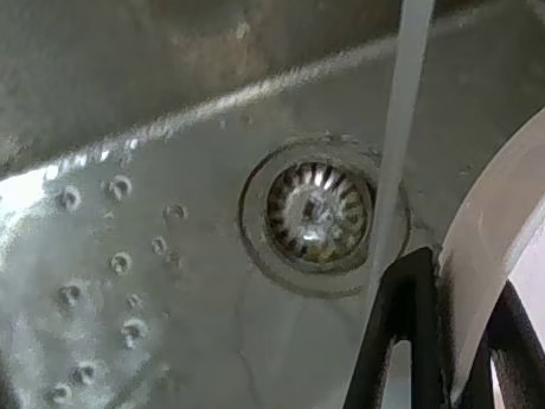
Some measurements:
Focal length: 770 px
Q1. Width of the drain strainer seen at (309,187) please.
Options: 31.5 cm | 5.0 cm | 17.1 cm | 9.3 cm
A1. 9.3 cm

